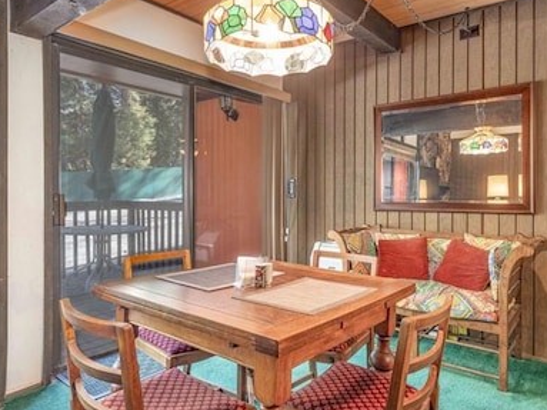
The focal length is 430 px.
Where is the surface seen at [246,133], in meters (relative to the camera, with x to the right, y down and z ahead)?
(-0.26, -0.68, 4.09)

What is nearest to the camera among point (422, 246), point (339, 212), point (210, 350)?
point (210, 350)

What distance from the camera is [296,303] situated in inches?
61.2

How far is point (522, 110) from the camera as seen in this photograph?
308 centimetres

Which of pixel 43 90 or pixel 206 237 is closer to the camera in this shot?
pixel 43 90

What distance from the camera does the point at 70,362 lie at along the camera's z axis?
132cm

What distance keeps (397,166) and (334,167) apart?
0.65 m

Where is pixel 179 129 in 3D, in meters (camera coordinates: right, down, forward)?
(-0.74, -0.59, 3.35)

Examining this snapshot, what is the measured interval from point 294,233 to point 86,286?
1963mm

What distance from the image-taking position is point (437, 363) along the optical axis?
1347 millimetres

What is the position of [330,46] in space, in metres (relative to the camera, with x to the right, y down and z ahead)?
(0.23, -0.65, 1.76)

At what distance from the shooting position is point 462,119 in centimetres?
334

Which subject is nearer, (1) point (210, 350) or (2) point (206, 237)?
(1) point (210, 350)

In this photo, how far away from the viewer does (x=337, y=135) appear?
4.07m

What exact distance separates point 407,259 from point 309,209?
125 centimetres

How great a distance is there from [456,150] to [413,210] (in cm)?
58

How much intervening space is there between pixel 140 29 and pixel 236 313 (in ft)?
7.87

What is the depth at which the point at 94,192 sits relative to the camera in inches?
115

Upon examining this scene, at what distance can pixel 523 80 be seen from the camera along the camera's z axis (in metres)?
3.10

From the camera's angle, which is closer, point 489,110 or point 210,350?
point 210,350

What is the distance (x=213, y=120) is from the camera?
375cm

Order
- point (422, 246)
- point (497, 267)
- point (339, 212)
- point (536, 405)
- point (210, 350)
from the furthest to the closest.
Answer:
point (339, 212) → point (422, 246) → point (497, 267) → point (536, 405) → point (210, 350)

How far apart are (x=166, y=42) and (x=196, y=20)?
40cm
